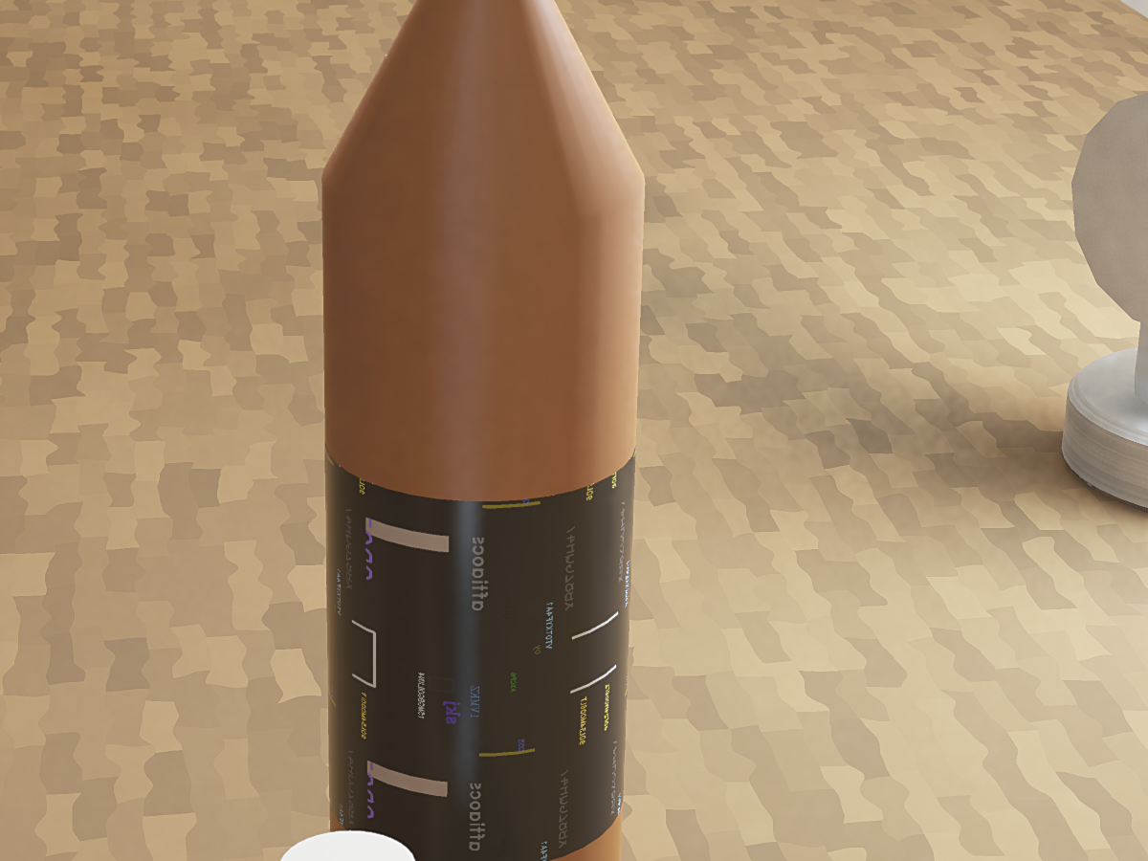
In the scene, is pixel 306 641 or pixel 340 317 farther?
pixel 306 641

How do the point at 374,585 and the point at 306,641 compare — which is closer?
the point at 374,585

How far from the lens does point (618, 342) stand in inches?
27.85

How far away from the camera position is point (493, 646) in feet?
2.358

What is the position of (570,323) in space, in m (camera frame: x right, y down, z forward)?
(-0.001, -0.028, 0.691)

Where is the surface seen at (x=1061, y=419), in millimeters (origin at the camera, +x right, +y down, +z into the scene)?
(221, -5, 1184)

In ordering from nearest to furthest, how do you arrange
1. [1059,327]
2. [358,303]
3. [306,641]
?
[358,303]
[306,641]
[1059,327]

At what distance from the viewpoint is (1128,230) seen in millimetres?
1071

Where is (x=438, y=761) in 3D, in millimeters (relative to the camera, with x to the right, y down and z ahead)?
(-38, 93, 733)

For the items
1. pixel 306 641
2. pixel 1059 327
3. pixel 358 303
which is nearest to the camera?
pixel 358 303

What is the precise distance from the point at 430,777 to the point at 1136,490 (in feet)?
1.477

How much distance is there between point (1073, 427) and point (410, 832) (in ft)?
1.535

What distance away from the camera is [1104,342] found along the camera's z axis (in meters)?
1.280

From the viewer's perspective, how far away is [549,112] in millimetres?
681

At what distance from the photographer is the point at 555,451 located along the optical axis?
0.702 m

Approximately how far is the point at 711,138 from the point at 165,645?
728mm

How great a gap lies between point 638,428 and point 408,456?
1.532ft

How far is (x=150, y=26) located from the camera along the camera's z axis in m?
1.825

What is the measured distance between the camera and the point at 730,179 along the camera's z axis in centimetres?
151.8

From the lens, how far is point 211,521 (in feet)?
3.473

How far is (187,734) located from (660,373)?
394mm

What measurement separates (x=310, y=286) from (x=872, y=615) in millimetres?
438
